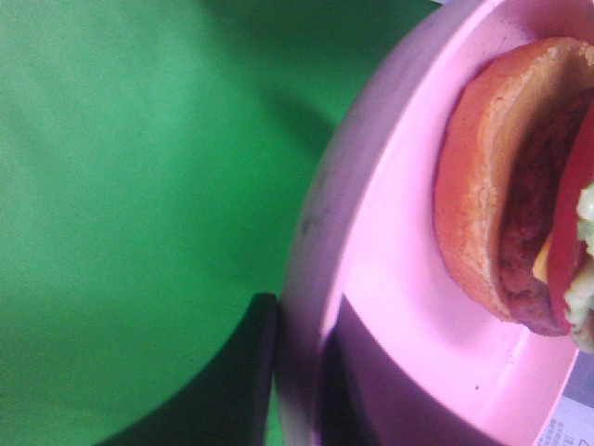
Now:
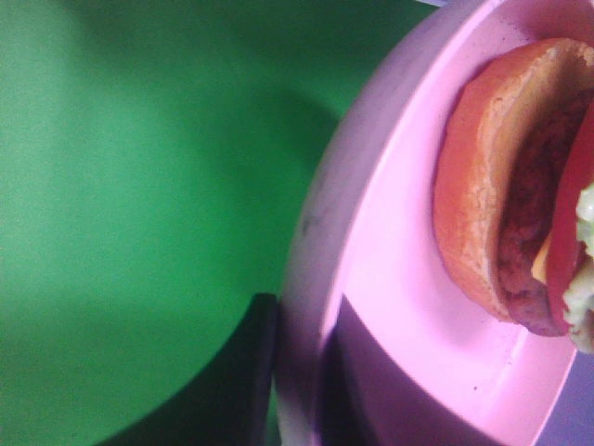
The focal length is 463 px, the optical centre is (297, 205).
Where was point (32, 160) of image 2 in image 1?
[176, 119]
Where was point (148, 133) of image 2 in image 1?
[254, 104]
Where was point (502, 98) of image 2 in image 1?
moved
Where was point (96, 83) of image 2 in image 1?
[222, 60]
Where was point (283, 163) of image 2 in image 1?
hidden
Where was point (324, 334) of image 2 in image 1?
moved
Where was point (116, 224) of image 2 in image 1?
[227, 177]
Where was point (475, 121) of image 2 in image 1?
moved
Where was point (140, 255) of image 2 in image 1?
[242, 204]
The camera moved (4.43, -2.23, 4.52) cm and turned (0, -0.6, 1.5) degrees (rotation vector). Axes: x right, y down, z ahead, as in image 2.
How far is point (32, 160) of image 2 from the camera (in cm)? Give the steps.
In image 1: (176, 119)
Lens distortion: small
With the camera's turn undone = (176, 119) rotated by (0, 0.6, -1.5) degrees = (179, 122)
Parallax in x = 179 - 32 = 147 px
Pixels from centre = 179 - 297 = -118 px
Depth = (focal length * move right - pixels from centre * move ahead) / parallax = (463 * 4.43 - (-118) * 4.52) / 147 = (2051.09 - (-533.36)) / 147 = 2584.45 / 147 = 17.6 cm
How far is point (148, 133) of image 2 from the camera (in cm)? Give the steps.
In image 1: (254, 104)
Lens distortion: small
With the camera's turn undone = (254, 104) rotated by (0, 0.6, -1.5) degrees = (256, 105)
Parallax in x = 256 - 148 = 108 px
Pixels from centre = 256 - 297 = -41 px
Depth = (focal length * move right - pixels from centre * move ahead) / parallax = (463 * 4.43 - (-41) * 4.52) / 108 = (2051.09 - (-185.32)) / 108 = 2236.41 / 108 = 20.7 cm
